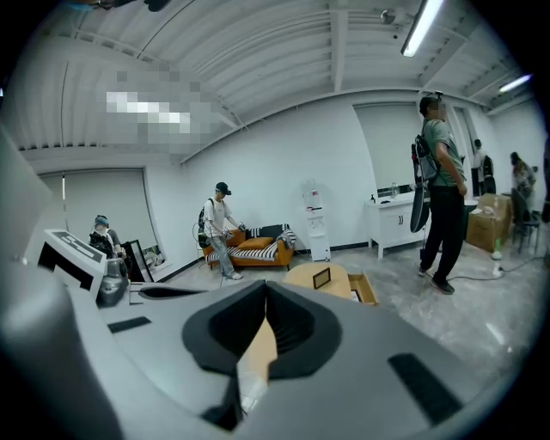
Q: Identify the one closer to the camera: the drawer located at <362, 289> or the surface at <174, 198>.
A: It's the drawer located at <362, 289>.
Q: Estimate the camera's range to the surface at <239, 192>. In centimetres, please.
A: The camera is 259.1 centimetres from the surface at <239, 192>.
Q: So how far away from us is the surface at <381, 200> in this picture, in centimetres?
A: Depth: 162.3 centimetres.
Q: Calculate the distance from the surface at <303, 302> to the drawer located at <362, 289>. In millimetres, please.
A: I get 1096 millimetres.
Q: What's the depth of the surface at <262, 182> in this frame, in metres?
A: About 2.392 metres.
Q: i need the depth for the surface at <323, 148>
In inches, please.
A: Roughly 75.9 inches from the viewpoint.
